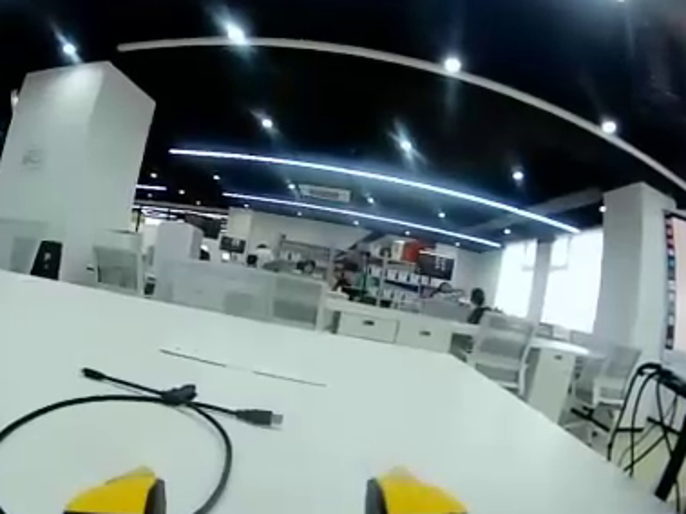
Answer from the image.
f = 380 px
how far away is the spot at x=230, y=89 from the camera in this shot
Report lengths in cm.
Roughly 404.7 centimetres from the viewpoint.

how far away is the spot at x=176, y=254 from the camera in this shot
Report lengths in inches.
104.2 inches, roughly.

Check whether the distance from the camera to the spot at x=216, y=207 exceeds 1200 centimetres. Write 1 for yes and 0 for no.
0

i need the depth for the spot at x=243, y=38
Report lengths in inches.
I'd estimate 101.2 inches.

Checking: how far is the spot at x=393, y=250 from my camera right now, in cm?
Estimated at 609.6 centimetres.

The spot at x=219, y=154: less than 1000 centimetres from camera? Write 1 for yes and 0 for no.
1

